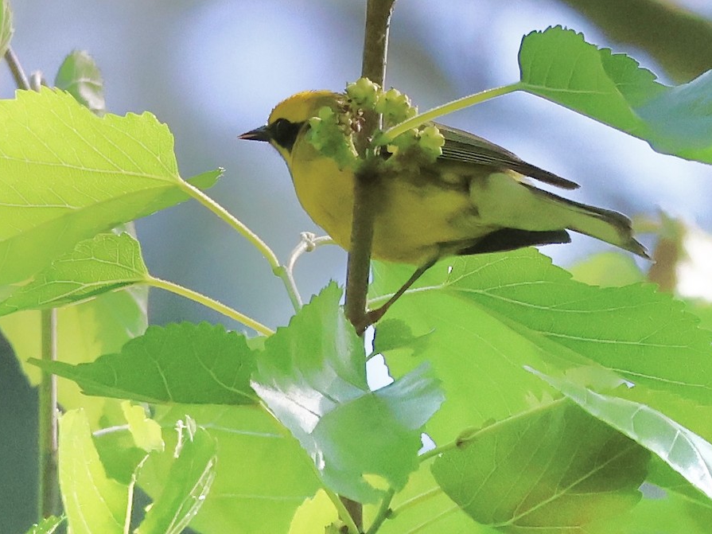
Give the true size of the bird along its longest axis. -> 5.0 in
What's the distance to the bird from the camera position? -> 15.1 in
